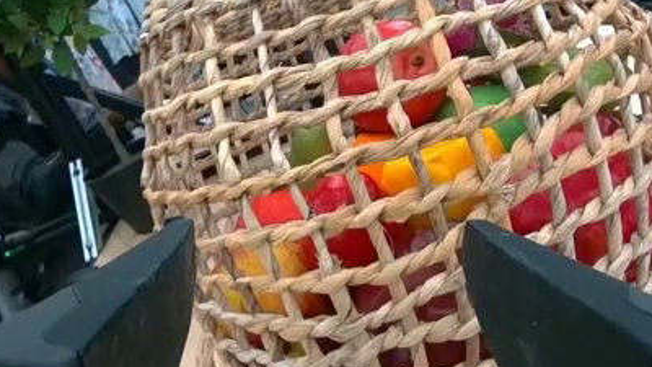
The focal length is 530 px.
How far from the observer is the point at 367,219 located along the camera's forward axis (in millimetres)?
216

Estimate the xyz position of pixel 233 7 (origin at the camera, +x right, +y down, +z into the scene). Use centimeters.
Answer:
(-4.4, -8.3, 24.3)

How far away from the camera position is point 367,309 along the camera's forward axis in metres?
0.230

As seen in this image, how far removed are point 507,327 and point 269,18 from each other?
0.187 metres

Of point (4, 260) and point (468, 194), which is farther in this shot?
point (4, 260)

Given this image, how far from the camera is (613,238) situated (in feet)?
0.773

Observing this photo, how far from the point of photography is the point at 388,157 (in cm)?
21.3

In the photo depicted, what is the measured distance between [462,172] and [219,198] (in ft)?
0.349

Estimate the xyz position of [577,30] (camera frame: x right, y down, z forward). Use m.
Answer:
(0.107, -0.066, 0.230)

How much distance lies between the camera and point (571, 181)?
0.750 ft

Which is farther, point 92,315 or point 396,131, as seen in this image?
point 396,131

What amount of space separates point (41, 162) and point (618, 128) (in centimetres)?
80.8

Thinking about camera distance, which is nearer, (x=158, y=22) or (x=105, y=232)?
(x=158, y=22)

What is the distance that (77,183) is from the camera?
2.368 ft

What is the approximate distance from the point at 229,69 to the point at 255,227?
75 millimetres

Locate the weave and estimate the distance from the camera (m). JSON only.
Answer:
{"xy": [424, 162], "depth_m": 0.214}

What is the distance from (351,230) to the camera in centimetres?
22.7

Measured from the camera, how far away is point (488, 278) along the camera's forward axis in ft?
0.330
